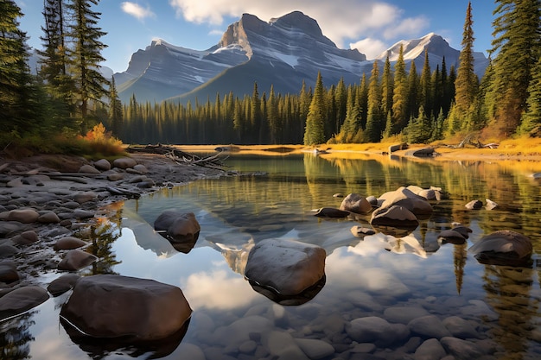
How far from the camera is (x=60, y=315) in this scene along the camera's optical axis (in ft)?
11.5

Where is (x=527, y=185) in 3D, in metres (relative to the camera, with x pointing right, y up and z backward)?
(10.48, -0.21, -13.55)

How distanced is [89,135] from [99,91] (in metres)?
5.46

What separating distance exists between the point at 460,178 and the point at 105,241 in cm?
1685

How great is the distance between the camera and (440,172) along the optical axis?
20.6 meters

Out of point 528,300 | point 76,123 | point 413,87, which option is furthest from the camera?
point 413,87

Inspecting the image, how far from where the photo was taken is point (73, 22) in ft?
77.7

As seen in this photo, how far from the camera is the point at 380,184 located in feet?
50.7

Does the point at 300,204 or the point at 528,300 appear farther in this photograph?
the point at 300,204

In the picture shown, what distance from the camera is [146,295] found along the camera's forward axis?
3320 millimetres

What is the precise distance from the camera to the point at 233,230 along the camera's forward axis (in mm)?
7422

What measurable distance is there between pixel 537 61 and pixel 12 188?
43556mm

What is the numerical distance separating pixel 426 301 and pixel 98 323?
11.5ft

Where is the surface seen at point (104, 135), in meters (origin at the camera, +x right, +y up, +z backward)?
(-10.93, 2.95, -21.84)

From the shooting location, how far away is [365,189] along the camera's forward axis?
13.9m

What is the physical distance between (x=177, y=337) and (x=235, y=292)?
112 centimetres

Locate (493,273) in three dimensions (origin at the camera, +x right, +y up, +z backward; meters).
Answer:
(3.07, -1.29, -4.59)

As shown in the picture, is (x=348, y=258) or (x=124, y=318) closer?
(x=124, y=318)

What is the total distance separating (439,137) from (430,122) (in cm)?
1077

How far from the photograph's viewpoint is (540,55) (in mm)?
33406

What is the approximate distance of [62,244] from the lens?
5797mm

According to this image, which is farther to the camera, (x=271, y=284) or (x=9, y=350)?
(x=271, y=284)

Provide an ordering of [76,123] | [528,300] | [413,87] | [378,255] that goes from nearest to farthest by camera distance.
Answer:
1. [528,300]
2. [378,255]
3. [76,123]
4. [413,87]
